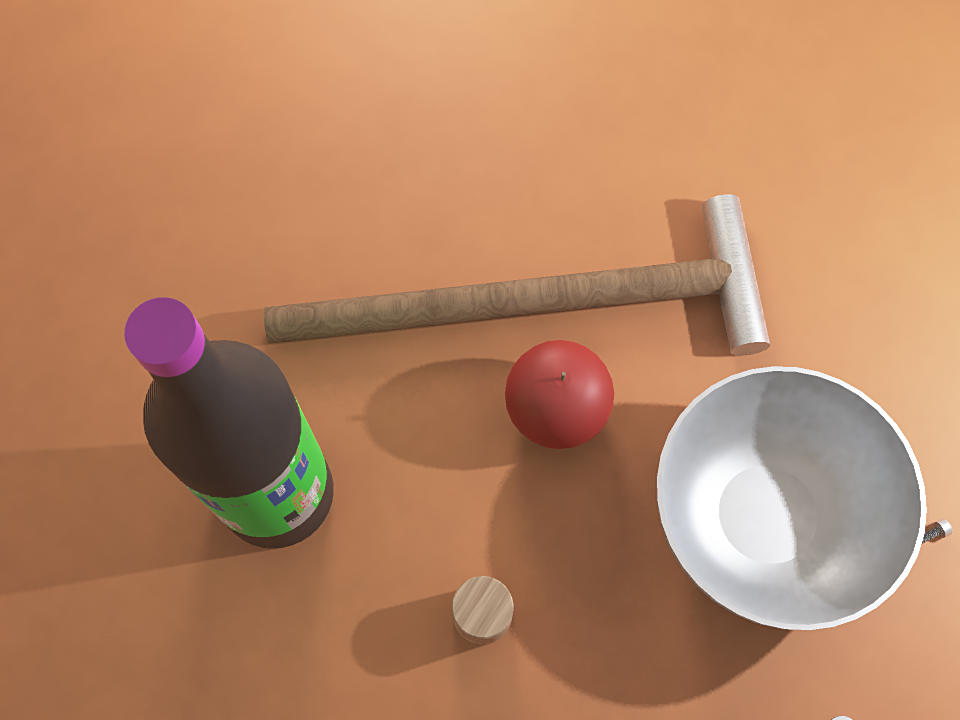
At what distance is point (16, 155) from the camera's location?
863 mm

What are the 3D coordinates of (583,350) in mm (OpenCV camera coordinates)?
(66, -6, 755)

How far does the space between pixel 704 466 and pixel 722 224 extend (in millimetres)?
170

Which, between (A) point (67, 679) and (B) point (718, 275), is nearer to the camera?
(A) point (67, 679)

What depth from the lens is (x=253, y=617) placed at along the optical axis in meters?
0.754

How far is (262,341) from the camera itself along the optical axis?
2.677ft

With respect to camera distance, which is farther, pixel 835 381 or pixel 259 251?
pixel 259 251

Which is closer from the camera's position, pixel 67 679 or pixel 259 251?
pixel 67 679

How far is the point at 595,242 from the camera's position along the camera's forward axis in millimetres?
841

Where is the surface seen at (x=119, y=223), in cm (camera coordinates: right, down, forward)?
(-25.7, -9.7, 84.5)

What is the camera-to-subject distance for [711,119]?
0.874 meters

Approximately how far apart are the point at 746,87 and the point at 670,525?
34.8cm

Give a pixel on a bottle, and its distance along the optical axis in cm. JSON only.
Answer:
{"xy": [229, 427], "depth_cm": 56.8}

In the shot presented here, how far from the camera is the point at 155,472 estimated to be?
78.5 centimetres

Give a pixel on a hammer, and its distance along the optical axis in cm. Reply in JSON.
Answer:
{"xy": [557, 294], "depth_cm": 80.1}

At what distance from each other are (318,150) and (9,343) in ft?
0.836

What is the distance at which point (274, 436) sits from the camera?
594 mm

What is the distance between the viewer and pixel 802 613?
724 millimetres

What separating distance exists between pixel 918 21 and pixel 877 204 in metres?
0.162
